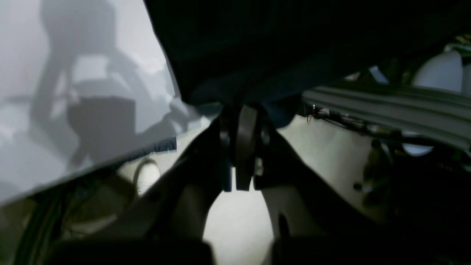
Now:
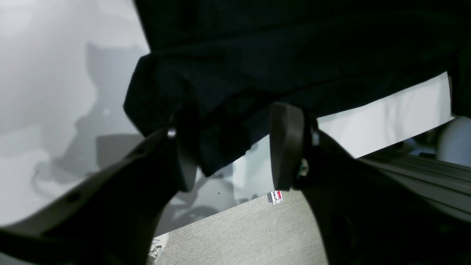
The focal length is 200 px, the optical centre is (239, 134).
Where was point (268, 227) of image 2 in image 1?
hidden
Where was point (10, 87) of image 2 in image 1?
out of view
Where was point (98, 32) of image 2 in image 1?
out of view
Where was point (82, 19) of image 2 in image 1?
out of view
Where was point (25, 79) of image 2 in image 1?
out of view
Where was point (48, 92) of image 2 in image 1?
out of view
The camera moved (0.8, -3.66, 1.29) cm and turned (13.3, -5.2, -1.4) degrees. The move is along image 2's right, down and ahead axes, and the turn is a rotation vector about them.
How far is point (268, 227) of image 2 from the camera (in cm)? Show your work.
Match in image 1: hidden, so can't triangulate
Depth ≈ 121.2 cm
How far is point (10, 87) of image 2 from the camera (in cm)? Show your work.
Match in image 1: out of view, so can't triangulate
Depth ≈ 13.4 cm
